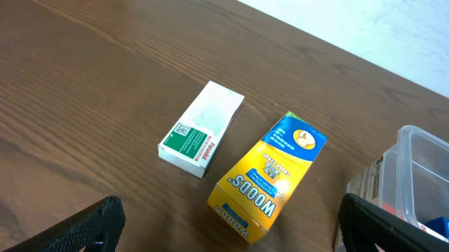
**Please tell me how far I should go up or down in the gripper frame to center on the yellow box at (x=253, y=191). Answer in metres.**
0.065 m down

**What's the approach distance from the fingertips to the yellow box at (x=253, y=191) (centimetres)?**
About 8.2 cm

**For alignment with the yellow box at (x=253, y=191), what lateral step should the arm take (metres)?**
0.024 m to the right

